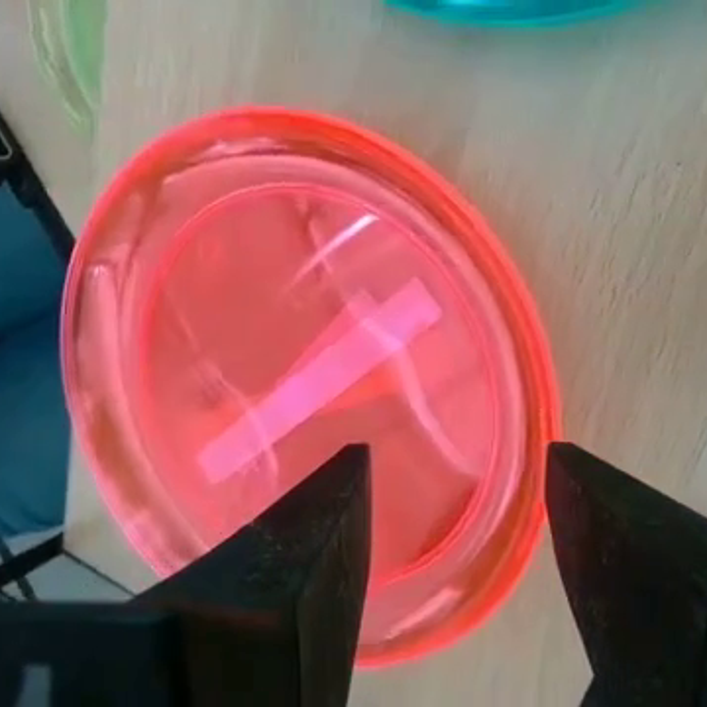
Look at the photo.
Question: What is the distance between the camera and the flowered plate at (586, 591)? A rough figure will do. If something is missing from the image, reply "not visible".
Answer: not visible

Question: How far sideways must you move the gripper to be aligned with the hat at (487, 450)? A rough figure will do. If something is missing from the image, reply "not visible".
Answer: not visible

